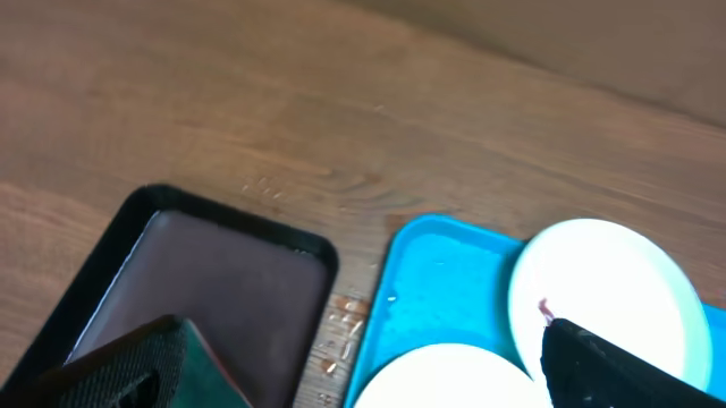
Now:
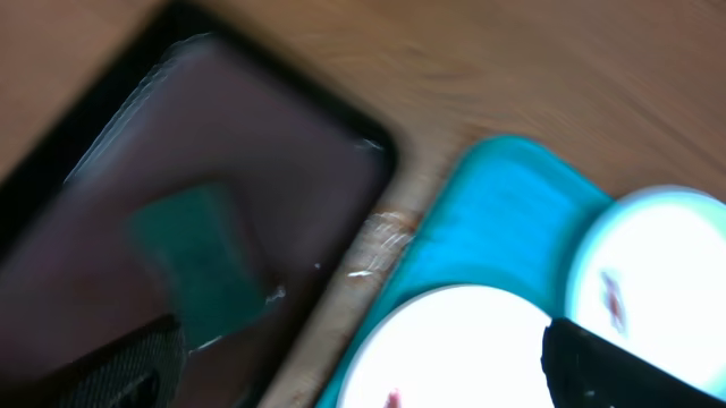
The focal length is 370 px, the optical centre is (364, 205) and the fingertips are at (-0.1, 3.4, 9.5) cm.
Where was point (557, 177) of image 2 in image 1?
[471, 237]
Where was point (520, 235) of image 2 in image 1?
[456, 292]
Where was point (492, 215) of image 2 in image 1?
[428, 283]
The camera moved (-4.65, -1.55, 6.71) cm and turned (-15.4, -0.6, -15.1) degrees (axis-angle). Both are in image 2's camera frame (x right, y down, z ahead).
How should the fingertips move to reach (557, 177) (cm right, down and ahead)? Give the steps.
In image 1: (471, 237)
Lens distortion: small
With the camera's turn undone = (471, 237) rotated by (15.4, 0.6, 15.1) degrees = (477, 166)
Disparity in x = 477 - 557 = -80 px
Pixels from centre = 477 - 364 = 113 px
Depth = (focal length * move right - pixels from centre * move ahead) / disparity = (370 * (-4.65) - 113 * 6.71) / (-80) = (-1720.5 - 758.23) / (-80) = -2478.73 / (-80) = 31.0 cm
Right of the camera ≈ 16.4 cm
Down from the camera ≈ -2.3 cm
Offset = (right, down, depth) - fingertips = (16.4, -2.3, 31.0) - (-0.1, 3.4, 9.5) = (16.5, -5.7, 21.5) cm
Between the fingers? no
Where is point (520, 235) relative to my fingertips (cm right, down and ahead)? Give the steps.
In image 1: (456, 292)
Lens distortion: small
With the camera's turn undone = (456, 292) rotated by (15.4, 0.6, 15.1) degrees = (445, 213)
Disparity in x = 445 - 520 = -75 px
Pixels from centre = 445 - 364 = 81 px
Depth = (focal length * move right - pixels from centre * move ahead) / disparity = (370 * (-4.65) - 81 * 6.71) / (-75) = (-1720.5 - 543.51) / (-75) = -2264.01 / (-75) = 30.2 cm
Right of the camera = (x - centre x) * depth / focal length = (520 - 364) * 30.2 / 370 = 12.7 cm
Down from the camera = (y - centre y) * depth / focal length = (235 - 205) * 30.2 / 370 = 2.4 cm
Offset = (right, down, depth) - fingertips = (12.7, 2.4, 30.2) - (-0.1, 3.4, 9.5) = (12.8, -1.0, 20.7) cm
Between the fingers? no
